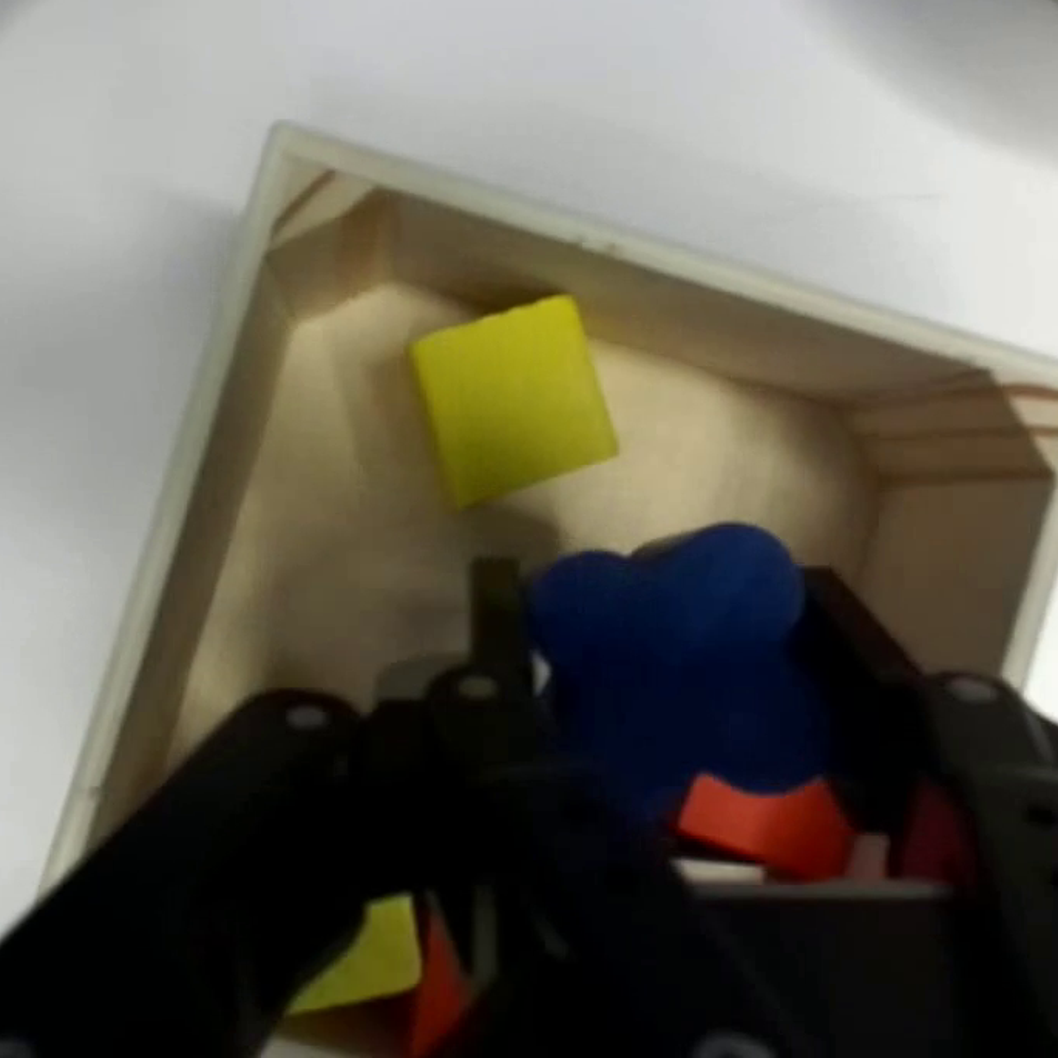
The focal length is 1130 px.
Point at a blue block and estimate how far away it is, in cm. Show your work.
Location: (683, 672)
Edges: (655, 547), (701, 774)
Apparent span = √((701 - 655)² + (774 - 547)²) = 232 px
Actual span ≈ 3.0 cm
Depth = focal length × actual span / apparent span = 1130 × 3.0 / 232 = 14.6 cm
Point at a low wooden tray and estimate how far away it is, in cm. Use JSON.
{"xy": [683, 263], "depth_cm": 17.0}
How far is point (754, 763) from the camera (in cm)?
14.4
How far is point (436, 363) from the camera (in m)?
0.193
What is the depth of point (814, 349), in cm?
18.6
